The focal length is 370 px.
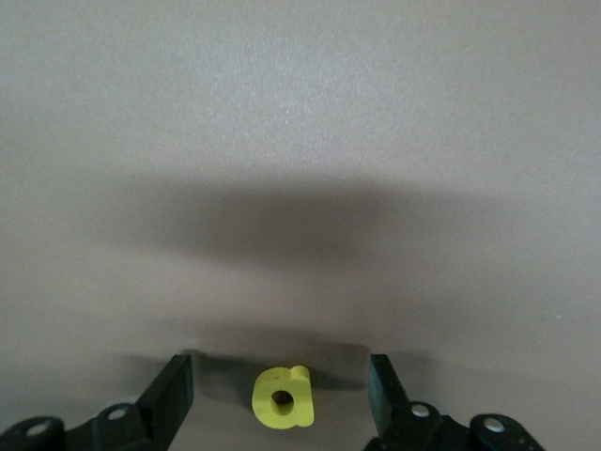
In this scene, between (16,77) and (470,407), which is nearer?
(16,77)

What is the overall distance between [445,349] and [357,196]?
75 millimetres

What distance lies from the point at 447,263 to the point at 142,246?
12.1cm

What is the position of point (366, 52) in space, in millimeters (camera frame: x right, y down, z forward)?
(23, -63, 129)

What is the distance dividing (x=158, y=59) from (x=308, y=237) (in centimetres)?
8.5

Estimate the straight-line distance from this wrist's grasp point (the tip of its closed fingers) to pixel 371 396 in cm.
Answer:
4.2

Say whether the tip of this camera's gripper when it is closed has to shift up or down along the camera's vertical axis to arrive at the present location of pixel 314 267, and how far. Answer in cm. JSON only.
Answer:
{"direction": "up", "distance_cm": 4.7}

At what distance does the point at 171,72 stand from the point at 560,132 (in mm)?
145

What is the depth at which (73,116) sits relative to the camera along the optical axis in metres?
0.133

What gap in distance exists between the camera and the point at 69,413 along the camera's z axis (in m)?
0.157

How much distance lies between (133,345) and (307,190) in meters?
0.097

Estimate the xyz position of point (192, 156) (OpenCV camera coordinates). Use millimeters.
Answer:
(-41, -27, 136)

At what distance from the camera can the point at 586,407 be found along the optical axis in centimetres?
15.7

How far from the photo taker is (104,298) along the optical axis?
0.147 metres

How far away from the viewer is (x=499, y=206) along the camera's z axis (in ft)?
0.459

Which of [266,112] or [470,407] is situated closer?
[266,112]

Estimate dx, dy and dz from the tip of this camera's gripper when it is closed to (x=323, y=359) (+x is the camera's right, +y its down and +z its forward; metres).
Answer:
(0.019, -0.008, -0.012)

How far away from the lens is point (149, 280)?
0.477 ft

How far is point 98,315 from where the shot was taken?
0.486ft

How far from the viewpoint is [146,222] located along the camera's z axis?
141 mm

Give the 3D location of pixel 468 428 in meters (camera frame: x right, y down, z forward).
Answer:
(0.049, 0.059, 0.106)

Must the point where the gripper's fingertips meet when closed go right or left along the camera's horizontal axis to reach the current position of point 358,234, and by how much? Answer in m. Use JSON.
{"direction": "right", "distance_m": 0.032}

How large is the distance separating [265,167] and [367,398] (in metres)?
0.107

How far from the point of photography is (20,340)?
0.150 meters
